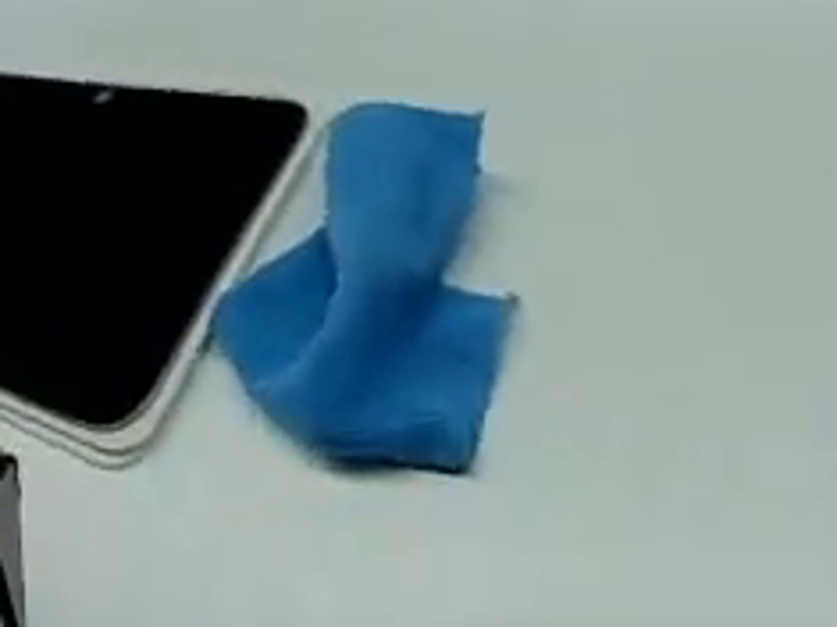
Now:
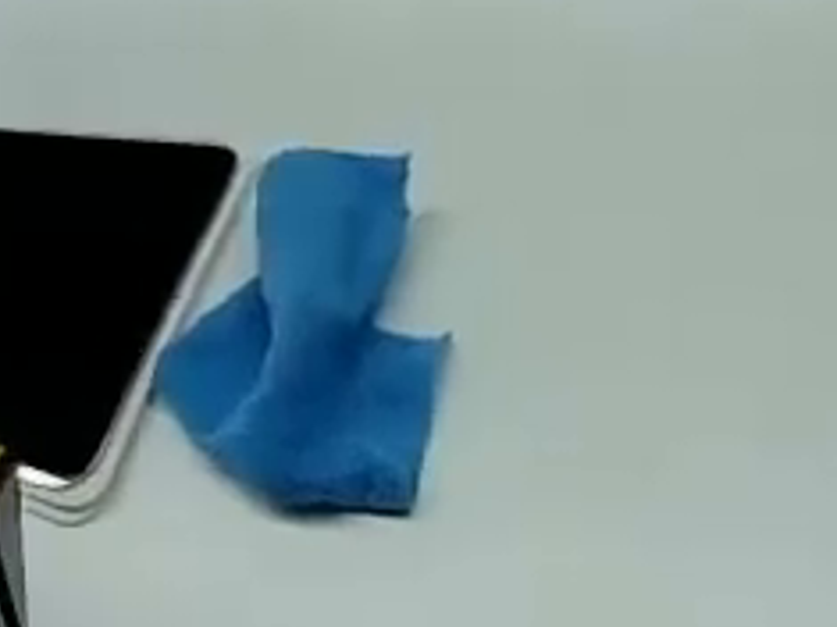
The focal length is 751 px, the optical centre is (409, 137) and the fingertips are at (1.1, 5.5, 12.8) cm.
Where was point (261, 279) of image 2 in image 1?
[327, 230]
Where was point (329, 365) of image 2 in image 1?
[393, 318]
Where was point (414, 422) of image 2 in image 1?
[478, 380]
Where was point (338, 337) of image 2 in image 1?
[404, 290]
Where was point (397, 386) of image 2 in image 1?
[461, 343]
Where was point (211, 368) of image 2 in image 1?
[271, 317]
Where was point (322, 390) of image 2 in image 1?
[385, 343]
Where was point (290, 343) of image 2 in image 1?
[354, 295]
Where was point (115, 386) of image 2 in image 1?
[170, 331]
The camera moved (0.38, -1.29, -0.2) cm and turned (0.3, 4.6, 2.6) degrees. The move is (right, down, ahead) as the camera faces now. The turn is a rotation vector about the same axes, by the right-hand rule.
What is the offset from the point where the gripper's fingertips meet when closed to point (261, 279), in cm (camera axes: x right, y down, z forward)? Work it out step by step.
Match in image 1: (327, 230)
Lens distortion: small
Corrected for the turn = (327, 230) rotated by (-0.3, -4.6, -2.6) degrees = (270, 240)
Disparity in y = 240 - 279 = -39 px
Pixels from centre = 240 - 137 = 103 px
Depth = (focal length * move down - pixels from centre * move ahead) / disparity = (751 * (-1.29) - 103 * (-0.2)) / (-39) = (-968.79 - (-20.6)) / (-39) = -948.19 / (-39) = 24.3 cm
Right of the camera ≈ -4.9 cm
Down from the camera ≈ 4.7 cm
Offset = (right, down, depth) - fingertips = (-4.9, 4.7, 24.3) - (1.1, 5.5, 12.8) = (-6.0, -0.8, 11.5) cm
Between the fingers? no
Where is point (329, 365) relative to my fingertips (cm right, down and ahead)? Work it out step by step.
Match in image 1: (393, 318)
Lens distortion: too large to triangulate
Estimated depth ≈ 21.2 cm
Right of the camera ≈ -2.3 cm
Down from the camera ≈ 6.7 cm
Offset = (right, down, depth) - fingertips = (-2.3, 6.7, 21.2) - (1.1, 5.5, 12.8) = (-3.4, 1.2, 8.4) cm
Between the fingers? no
